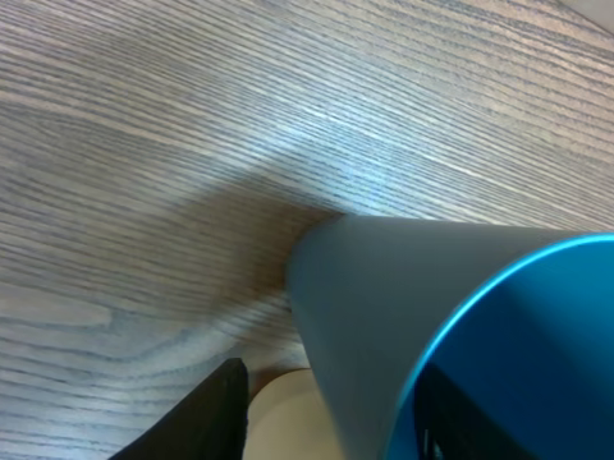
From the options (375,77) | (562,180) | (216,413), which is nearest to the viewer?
(216,413)

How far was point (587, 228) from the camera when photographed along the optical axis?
271mm

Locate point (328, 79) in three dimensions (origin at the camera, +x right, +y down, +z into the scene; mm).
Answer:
(12, -82, 226)

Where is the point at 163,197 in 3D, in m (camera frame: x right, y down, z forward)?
(-0.073, -0.017, 0.217)

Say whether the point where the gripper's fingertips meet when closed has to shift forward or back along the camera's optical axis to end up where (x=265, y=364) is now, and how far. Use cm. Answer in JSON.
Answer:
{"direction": "forward", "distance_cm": 14.2}

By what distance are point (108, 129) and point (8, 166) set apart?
4.7 centimetres

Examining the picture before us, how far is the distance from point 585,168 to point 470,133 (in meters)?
0.091

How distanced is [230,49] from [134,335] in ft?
0.511

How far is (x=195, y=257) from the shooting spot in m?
0.223

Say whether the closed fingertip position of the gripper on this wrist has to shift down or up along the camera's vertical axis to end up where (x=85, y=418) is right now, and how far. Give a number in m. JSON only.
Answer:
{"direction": "down", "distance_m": 0.064}

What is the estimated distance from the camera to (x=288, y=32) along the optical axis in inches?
8.63

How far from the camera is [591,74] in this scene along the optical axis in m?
0.258

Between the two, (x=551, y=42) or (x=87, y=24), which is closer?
(x=87, y=24)

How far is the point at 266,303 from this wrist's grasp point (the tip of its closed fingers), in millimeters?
141

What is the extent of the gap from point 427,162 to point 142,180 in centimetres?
15.7

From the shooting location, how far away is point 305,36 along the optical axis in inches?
8.70

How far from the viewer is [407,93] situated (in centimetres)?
23.6

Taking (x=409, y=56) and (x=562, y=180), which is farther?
(x=562, y=180)

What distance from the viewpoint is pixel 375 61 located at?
230mm

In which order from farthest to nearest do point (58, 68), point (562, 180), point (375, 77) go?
point (562, 180), point (375, 77), point (58, 68)

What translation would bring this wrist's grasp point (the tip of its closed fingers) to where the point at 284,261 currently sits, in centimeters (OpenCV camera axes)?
(-1.7, -1.7, 13.7)

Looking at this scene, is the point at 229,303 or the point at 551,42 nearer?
the point at 229,303

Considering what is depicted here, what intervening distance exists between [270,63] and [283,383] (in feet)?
0.566

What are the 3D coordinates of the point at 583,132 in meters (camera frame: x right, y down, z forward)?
(0.183, -0.065, 0.261)

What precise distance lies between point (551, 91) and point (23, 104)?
0.294 m

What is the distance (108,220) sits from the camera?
21.3cm

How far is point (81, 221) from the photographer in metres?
0.211
